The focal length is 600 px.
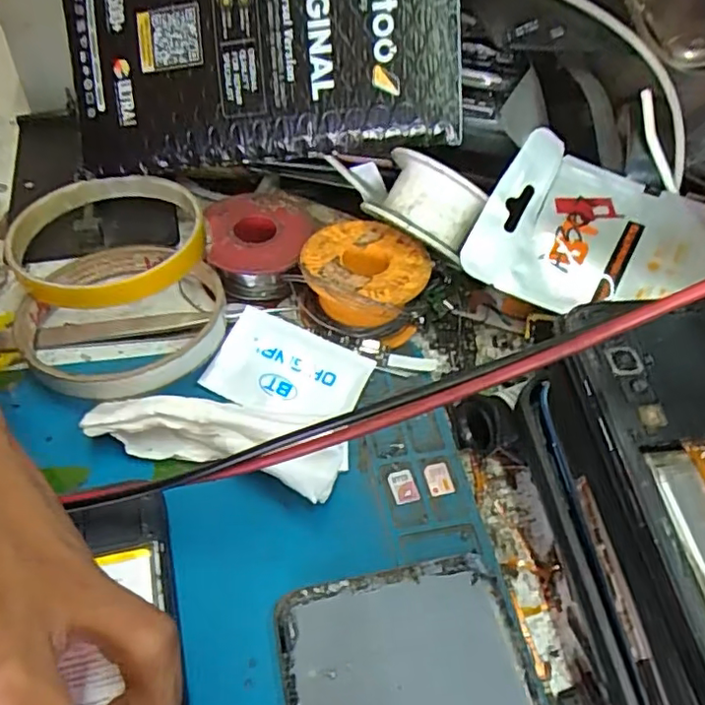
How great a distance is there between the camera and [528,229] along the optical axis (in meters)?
0.245

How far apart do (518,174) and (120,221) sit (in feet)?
0.618

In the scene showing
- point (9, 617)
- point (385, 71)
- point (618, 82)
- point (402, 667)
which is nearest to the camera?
point (9, 617)

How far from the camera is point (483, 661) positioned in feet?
0.577

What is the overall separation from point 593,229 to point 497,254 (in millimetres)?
39

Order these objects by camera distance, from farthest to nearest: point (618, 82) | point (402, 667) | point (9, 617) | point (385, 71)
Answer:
point (618, 82)
point (385, 71)
point (402, 667)
point (9, 617)

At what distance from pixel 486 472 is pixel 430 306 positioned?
0.264ft

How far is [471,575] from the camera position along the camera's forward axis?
0.628 feet

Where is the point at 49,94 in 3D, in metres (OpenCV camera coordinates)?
(-0.172, -0.146, 0.349)

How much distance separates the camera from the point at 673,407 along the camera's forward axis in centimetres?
15.8

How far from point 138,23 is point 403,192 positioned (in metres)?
0.139

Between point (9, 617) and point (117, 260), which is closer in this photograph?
point (9, 617)

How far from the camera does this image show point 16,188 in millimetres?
317

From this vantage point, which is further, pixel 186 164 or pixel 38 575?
pixel 186 164

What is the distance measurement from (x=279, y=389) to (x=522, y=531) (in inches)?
4.18

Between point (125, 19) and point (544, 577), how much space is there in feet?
0.941

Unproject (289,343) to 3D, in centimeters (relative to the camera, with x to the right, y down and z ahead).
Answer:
(-2.6, -0.3, 24.7)

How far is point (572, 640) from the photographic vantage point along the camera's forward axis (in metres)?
0.186

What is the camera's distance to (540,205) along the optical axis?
25.0cm

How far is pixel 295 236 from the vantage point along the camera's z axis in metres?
0.267

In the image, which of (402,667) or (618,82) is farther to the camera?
(618,82)

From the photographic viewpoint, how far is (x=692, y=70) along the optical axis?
257mm

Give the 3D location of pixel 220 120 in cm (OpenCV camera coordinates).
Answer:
(-5.7, -10.0, 26.6)
